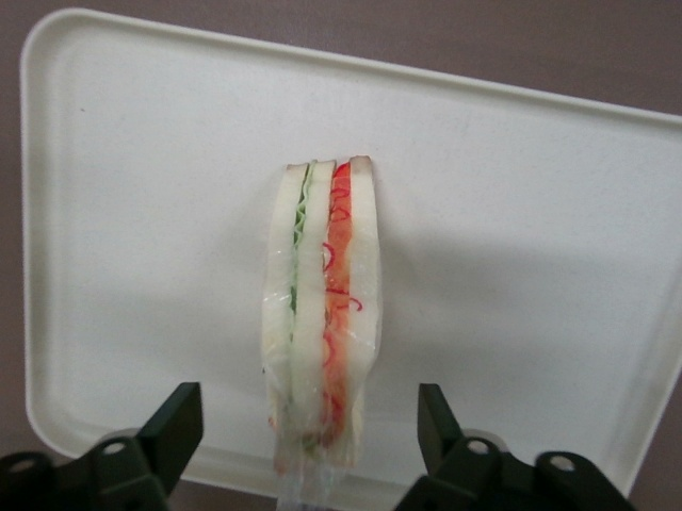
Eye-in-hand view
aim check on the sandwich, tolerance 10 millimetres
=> Nope
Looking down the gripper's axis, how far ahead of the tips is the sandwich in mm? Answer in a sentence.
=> Along where the gripper points, the separation between its tips and the sandwich is 5 millimetres.
